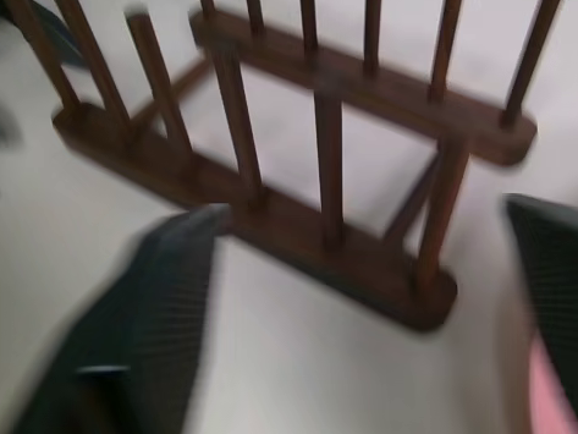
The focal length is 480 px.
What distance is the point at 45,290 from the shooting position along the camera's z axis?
8.38 inches

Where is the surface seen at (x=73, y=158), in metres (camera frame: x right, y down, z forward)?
(-0.111, -0.031, 0.253)

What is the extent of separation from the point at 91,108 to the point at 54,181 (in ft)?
0.135

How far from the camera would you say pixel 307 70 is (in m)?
0.257

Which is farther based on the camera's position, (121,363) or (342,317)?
(342,317)

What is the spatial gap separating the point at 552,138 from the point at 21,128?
0.920 feet

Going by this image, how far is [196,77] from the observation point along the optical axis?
276 mm

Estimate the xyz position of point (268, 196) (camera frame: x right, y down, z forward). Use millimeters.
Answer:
(-9, -9, 209)

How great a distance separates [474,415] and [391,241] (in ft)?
0.228

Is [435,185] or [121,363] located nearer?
[121,363]

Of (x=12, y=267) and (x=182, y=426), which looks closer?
(x=182, y=426)

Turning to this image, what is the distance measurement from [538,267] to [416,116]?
0.160 m

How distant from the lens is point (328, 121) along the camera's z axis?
0.455 feet

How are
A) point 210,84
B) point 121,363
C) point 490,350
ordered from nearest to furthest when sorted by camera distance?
point 121,363 → point 490,350 → point 210,84

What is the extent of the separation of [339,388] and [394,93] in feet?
0.474

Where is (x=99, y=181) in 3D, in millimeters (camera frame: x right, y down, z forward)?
(-93, -18, 243)

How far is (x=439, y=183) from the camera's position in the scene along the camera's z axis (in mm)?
133

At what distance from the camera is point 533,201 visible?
0.098 m

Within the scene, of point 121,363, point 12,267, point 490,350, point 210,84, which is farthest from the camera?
point 210,84

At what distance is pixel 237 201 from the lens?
210 millimetres

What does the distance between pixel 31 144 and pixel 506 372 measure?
0.252m

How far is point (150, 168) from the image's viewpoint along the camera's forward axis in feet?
0.738

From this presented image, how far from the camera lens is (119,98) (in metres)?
0.221
